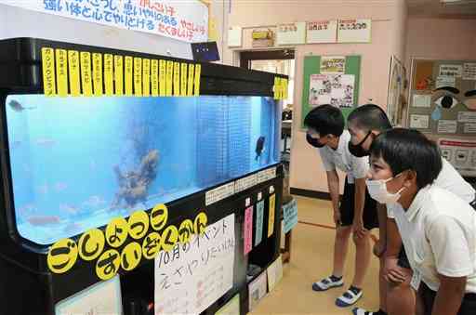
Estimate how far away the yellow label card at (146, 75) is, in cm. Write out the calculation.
Edges: (146, 58), (146, 96)
Actual size ≈ 10.6 cm
Size in pixels = 96 - 58 = 38 px
Focal length ≈ 360 px
Distance from the camera = focal length · actual size / size in pixels = 360 · 10.6 / 38 = 100.4 cm
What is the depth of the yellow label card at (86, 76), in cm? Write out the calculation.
Edges: (85, 51), (86, 95)
Actual size ≈ 10.5 cm
Size in pixels = √((86 - 85)² + (95 - 51)²) = 44 px
Distance from the camera = focal length · actual size / size in pixels = 360 · 10.5 / 44 = 85.9 cm
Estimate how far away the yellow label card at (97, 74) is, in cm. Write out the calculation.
Edges: (97, 53), (97, 95)
Actual size ≈ 10.4 cm
Size in pixels = 95 - 53 = 42 px
Distance from the camera = focal length · actual size / size in pixels = 360 · 10.4 / 42 = 89.1 cm
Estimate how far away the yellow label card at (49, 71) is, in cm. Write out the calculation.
Edges: (47, 47), (49, 95)
Actual size ≈ 10.4 cm
Size in pixels = √((49 - 47)² + (95 - 47)²) = 48 px
Distance from the camera = focal length · actual size / size in pixels = 360 · 10.4 / 48 = 78.0 cm
